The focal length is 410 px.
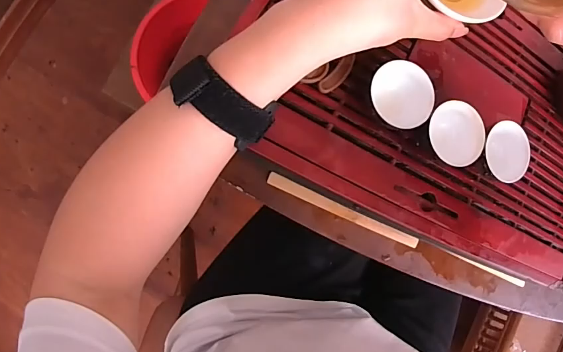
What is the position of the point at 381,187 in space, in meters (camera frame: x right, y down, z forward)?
(0.082, 0.010, 0.331)

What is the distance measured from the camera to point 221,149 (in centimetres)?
22.9

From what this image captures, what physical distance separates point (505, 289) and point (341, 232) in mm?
211

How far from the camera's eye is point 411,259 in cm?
38.9

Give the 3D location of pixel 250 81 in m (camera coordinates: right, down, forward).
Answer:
(-0.017, -0.050, 0.214)

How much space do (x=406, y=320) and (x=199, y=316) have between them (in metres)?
0.259

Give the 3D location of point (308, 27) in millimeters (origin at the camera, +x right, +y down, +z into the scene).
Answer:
(13, -79, 208)

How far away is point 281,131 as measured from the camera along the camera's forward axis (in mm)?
319

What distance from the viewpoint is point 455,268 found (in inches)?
15.55

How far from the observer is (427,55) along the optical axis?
34.1cm

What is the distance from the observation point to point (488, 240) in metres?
0.345

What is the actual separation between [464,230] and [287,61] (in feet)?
0.776

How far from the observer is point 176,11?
0.619 m

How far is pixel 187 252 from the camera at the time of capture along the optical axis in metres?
0.873

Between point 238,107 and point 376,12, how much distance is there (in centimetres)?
9.6

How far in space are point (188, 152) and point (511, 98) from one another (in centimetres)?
31.5

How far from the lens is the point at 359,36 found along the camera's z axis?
0.218 metres
